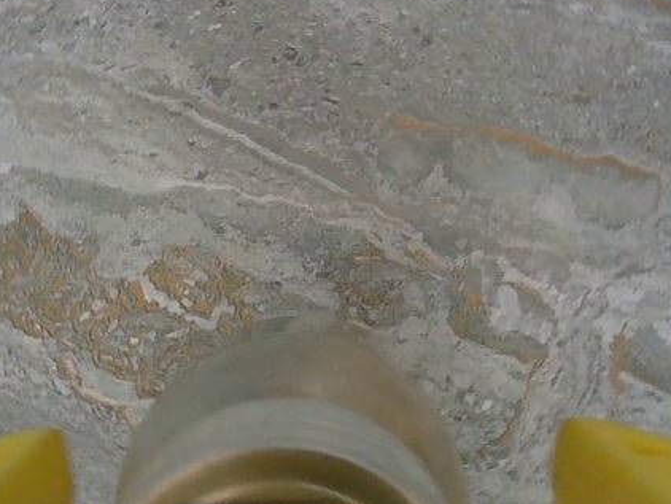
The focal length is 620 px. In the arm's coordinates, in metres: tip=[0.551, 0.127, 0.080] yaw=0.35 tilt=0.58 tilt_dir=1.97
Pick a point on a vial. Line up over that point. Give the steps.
Vial: at (287, 465)
Going straight down, the gripper lands at: (311, 453)
Error right in the picture: about -0.001 m
Error up in the picture: about 0.007 m
Picture right, in the arm's axes = (cos(yaw), sin(yaw)) = (cos(0.35), sin(0.35)) = (0.939, 0.343)
Picture up, in the arm's axes = (-sin(yaw), cos(yaw)) = (-0.343, 0.939)
Move = error right * picture right + error up * picture up = -0.001 * (0.939, 0.343) + 0.007 * (-0.343, 0.939) = (-0.003, 0.006) m
Target = tip + move = (0.551, 0.127) + (-0.003, 0.006) = (0.548, 0.133) m
Length of the move = sqrt((-0.003)^2 + 0.006^2) = 0.007 m
Lined up before the move (within 0.02 m)? 0.007 < 0.02, so yes
